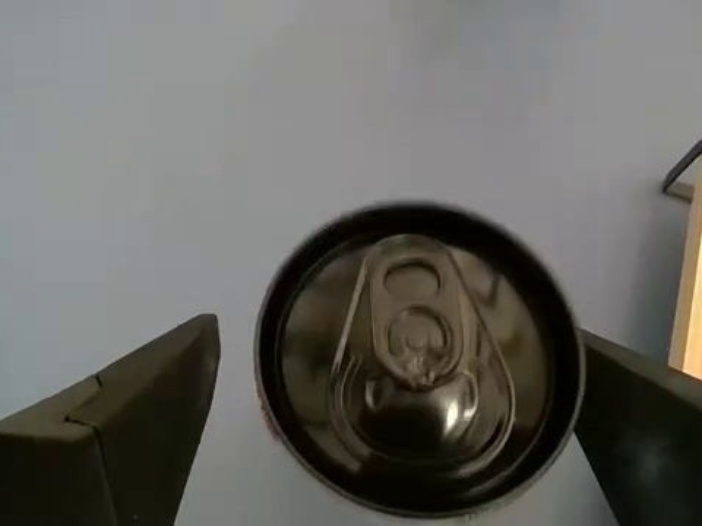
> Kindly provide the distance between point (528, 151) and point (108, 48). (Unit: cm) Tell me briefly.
Around 30.7 centimeters.
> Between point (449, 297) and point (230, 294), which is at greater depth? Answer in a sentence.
That would be point (230, 294).
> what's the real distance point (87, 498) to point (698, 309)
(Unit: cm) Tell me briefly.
Just about 23.4 centimeters.
